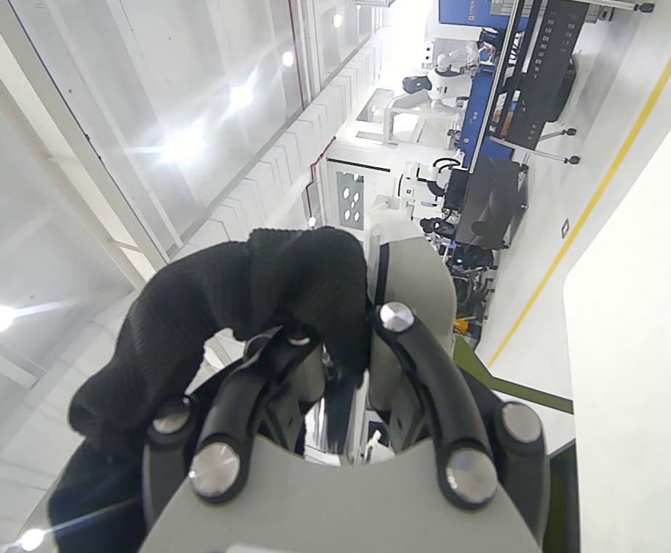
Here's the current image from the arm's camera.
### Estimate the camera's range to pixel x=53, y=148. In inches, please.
100.9 inches

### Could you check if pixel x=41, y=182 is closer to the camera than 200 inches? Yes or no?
Yes

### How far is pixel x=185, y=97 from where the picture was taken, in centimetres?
344.1 centimetres

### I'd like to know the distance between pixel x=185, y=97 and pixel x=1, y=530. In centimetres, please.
472.5 centimetres

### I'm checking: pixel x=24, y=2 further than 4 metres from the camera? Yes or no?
No

